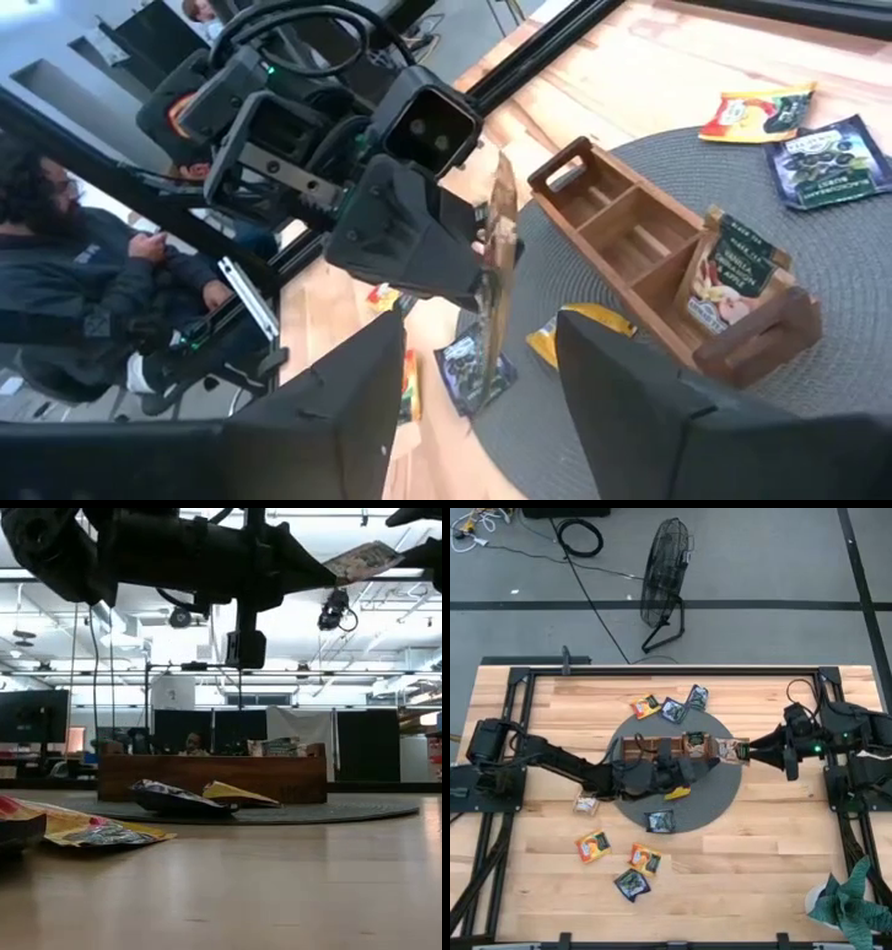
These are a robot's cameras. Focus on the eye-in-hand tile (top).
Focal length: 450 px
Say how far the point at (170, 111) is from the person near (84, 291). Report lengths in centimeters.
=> 111.5 centimeters.
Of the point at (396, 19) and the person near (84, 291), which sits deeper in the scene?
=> The person near (84, 291).
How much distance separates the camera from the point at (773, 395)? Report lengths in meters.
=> 0.281 meters.
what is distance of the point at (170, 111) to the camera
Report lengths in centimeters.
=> 206.5 centimeters.
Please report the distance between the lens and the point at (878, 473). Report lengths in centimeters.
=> 3.7 centimeters.
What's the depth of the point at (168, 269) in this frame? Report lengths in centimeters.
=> 154.4 centimeters.
